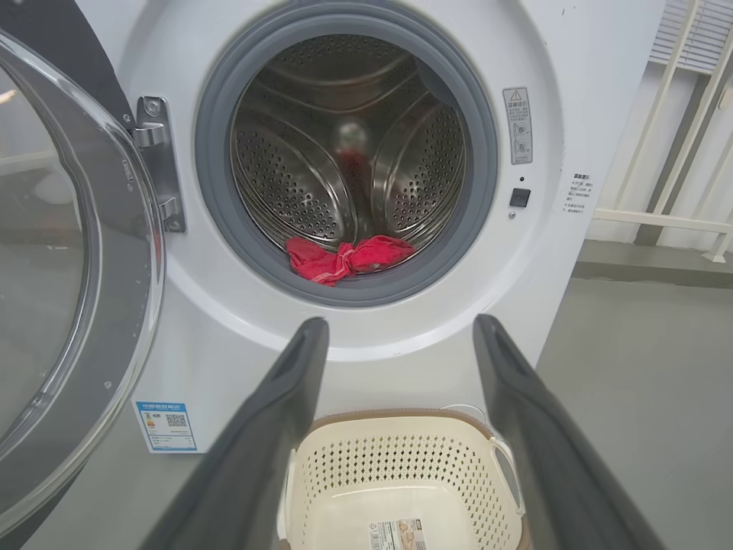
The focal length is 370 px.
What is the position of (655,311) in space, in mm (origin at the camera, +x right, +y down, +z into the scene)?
(1014, 126, 1192)

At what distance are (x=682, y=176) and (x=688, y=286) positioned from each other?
453mm

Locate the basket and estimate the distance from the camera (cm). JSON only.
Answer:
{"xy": [399, 458], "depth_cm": 57.5}

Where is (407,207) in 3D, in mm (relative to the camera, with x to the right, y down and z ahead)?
(91, -145, 808)

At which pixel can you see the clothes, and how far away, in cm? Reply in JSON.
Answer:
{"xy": [346, 260], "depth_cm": 53.7}

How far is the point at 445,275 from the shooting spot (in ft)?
1.614

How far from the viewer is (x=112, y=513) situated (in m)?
0.529

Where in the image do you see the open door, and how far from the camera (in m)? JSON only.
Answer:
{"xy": [26, 268], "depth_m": 0.281}

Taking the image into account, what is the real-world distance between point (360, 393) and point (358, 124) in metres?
0.510

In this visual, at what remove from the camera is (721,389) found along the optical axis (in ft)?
2.742

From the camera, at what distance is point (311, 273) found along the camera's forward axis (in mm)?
496

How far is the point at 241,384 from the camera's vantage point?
533mm

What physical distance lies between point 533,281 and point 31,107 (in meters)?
0.504

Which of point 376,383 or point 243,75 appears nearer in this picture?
point 243,75

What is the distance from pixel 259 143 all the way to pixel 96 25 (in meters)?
0.425

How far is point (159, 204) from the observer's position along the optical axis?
0.427m

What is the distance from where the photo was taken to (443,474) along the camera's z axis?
577 millimetres

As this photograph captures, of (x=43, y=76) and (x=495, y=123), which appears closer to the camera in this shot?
(x=43, y=76)

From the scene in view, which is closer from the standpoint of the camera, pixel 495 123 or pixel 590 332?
pixel 495 123

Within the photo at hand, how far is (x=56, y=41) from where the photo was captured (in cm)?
27.0
